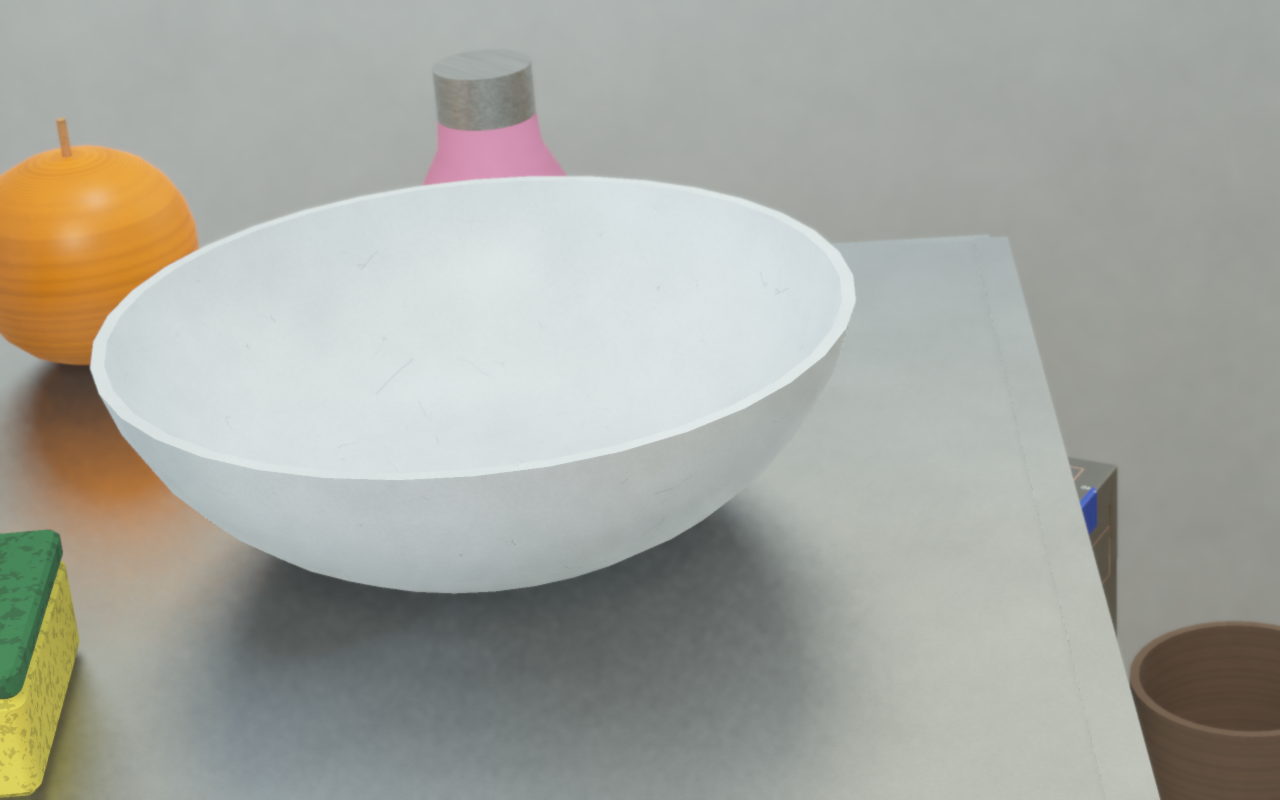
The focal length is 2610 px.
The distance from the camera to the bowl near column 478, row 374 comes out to 65.6 centimetres.
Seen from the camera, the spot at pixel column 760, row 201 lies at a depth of 123.0 centimetres.
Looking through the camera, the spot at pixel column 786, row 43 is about 119.5 centimetres away.
